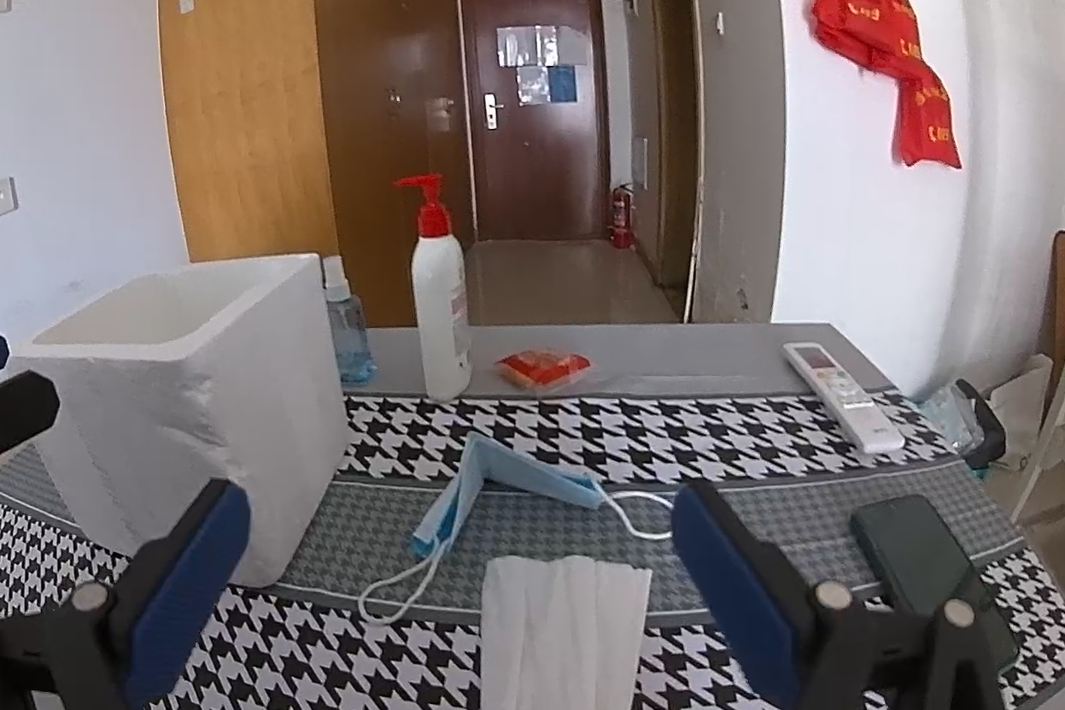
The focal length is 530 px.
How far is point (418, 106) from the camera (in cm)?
236.8
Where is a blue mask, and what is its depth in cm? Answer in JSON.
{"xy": [484, 461], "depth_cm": 35.0}
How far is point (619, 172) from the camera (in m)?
3.634
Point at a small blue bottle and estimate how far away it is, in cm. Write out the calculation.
Location: (356, 365)
Edges: (334, 256), (360, 384)
Span in pixels = √((360 - 334)² + (384 - 256)²) = 131 px
True span ≈ 13.0 cm
Depth = focal length × true span / span in pixels = 530 × 13.0 / 131 = 52.6 cm
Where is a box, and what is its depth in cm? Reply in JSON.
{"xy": [200, 372], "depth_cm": 22.3}
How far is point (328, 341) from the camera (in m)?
0.380
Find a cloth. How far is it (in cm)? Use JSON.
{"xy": [565, 623], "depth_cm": 23.9}
